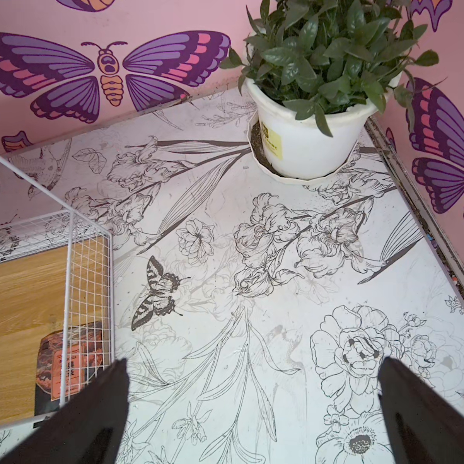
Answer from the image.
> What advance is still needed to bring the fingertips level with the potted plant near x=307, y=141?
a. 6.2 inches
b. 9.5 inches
b. 9.5 inches
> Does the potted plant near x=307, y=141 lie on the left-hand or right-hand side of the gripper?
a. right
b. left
a. right
